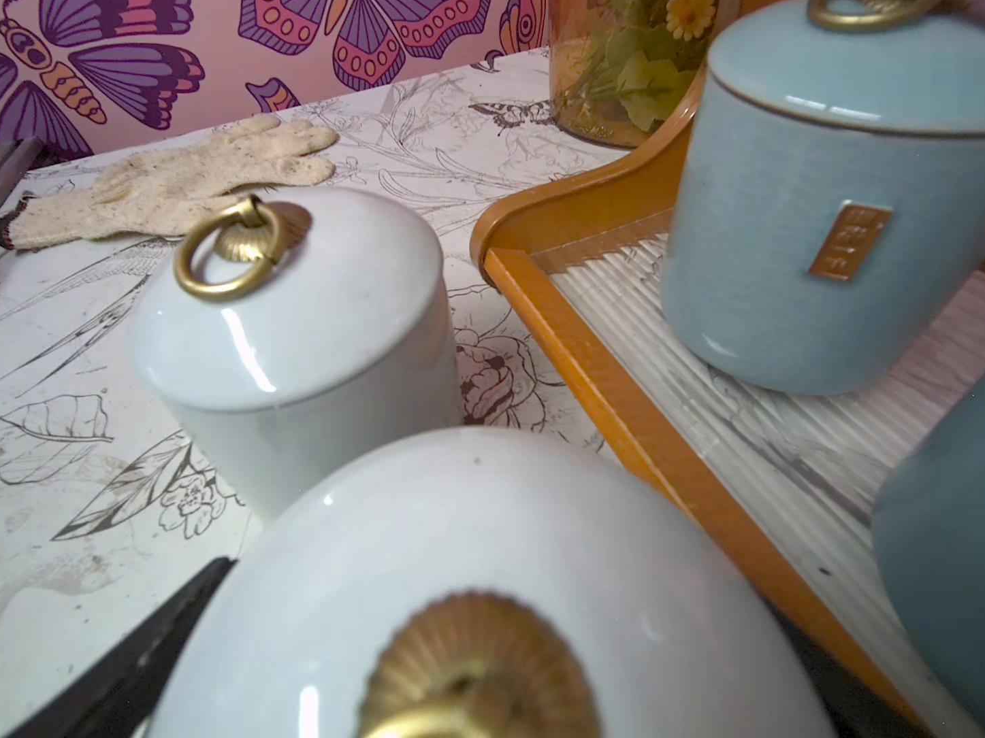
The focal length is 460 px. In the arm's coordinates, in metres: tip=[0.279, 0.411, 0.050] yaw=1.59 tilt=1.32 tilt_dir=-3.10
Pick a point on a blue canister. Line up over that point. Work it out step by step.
Blue canister: pixel (766, 155)
Where the gripper would land: (475, 650)
Offset right in the picture ≈ 0.079 m
Offset up in the picture ≈ 0.073 m
Picture right, in the arm's axes = (cos(yaw), sin(yaw)) = (cos(1.59), sin(1.59)) = (-0.019, 1.000)
Picture up, in the arm's axes = (-sin(yaw), cos(yaw)) = (-1.000, -0.019)
Move = offset right × picture right + offset up × picture up = 0.079 × (-0.019, 1.000) + 0.073 × (-1.000, -0.019) = (-0.075, 0.078) m
New position = tip + move = (0.279, 0.411) + (-0.075, 0.078) = (0.204, 0.489) m
Length of the move = √((-0.075)² + 0.078²) = 0.108 m
Lined up before the move (within 0.02 m)? 0.108 ≥ 0.02, so no
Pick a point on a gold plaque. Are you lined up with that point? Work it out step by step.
Gold plaque: pixel (851, 241)
Where the gripper would land: (475, 650)
Offset right in the picture ≈ 0.096 m
Offset up in the picture ≈ 0.056 m
Picture right, in the arm's axes = (cos(yaw), sin(yaw)) = (cos(1.59), sin(1.59)) = (-0.019, 1.000)
Picture up, in the arm's axes = (-sin(yaw), cos(yaw)) = (-1.000, -0.019)
Move = offset right × picture right + offset up × picture up = 0.096 × (-0.019, 1.000) + 0.056 × (-1.000, -0.019) = (-0.058, 0.095) m
New position = tip + move = (0.279, 0.411) + (-0.058, 0.095) = (0.221, 0.506) m
Length of the move = √((-0.058)² + 0.095²) = 0.111 m
Lined up (within 0.02 m)? 0.111 ≥ 0.02, so no
